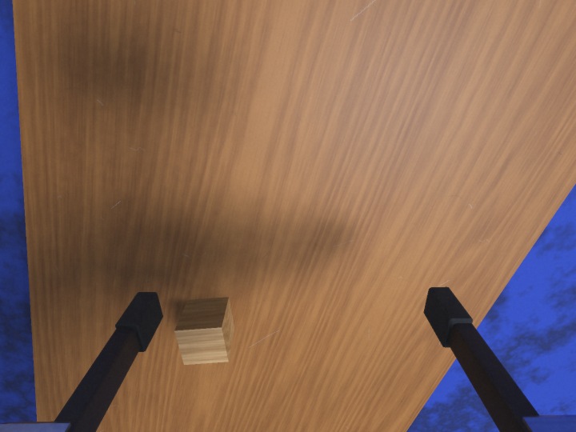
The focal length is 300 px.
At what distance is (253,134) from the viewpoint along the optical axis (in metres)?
0.14

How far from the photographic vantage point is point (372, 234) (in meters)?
0.16

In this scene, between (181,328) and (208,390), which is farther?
(208,390)

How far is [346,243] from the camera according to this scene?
165 mm

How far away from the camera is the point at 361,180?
150 millimetres

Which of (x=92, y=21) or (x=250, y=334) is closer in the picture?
(x=92, y=21)

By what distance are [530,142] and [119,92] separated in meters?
0.19

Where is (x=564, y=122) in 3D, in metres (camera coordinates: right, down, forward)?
(0.129, -0.044, 0.142)

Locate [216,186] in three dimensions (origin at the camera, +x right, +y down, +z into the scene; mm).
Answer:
(-35, -15, 150)

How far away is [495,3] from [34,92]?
0.645 ft

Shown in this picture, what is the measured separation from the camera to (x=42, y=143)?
14.0 cm

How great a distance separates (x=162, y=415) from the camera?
0.710 ft

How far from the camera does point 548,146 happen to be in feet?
0.48

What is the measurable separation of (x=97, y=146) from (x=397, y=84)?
13.9cm

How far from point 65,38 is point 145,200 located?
73mm

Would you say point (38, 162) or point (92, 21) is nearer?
point (92, 21)

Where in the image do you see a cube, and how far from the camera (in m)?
(206,331), 0.155 m

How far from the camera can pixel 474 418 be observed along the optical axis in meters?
0.23
